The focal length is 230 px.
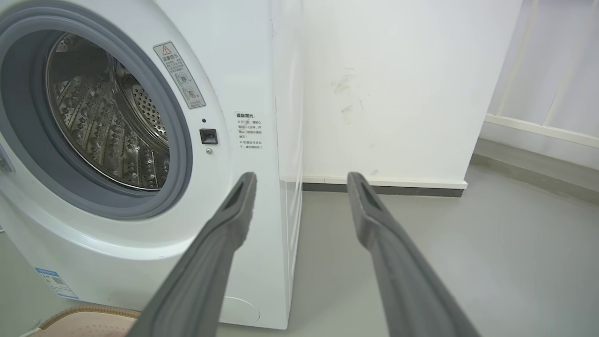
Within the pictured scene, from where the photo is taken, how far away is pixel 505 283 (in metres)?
0.62

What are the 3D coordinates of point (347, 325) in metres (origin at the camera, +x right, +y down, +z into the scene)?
(0.119, 0.386, 0.546)

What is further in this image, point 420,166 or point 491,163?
point 491,163

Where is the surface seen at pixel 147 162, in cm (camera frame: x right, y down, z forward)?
(-45.5, -0.8, 69.3)

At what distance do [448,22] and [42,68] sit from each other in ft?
3.36

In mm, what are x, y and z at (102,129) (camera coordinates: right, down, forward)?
(-539, -98, 624)

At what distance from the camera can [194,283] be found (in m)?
0.06

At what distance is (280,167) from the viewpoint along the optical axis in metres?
0.32

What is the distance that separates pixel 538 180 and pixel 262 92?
1.41m

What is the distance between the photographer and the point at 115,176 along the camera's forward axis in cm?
50.2

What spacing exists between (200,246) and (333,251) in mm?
744

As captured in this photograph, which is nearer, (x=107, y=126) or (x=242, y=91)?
(x=242, y=91)

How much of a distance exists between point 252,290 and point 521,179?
1.36 m

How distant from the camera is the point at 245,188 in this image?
0.10 metres

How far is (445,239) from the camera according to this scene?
78.0 cm

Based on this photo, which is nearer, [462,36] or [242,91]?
[242,91]

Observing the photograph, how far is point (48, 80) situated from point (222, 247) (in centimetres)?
57.2

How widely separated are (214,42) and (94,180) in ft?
1.42

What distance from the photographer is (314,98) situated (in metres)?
0.87

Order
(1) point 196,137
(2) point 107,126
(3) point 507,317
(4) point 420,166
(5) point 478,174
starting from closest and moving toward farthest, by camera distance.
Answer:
(1) point 196,137 < (3) point 507,317 < (2) point 107,126 < (4) point 420,166 < (5) point 478,174

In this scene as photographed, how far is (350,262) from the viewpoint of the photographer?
2.332ft

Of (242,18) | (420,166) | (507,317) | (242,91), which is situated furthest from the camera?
(420,166)

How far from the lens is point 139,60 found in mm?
281
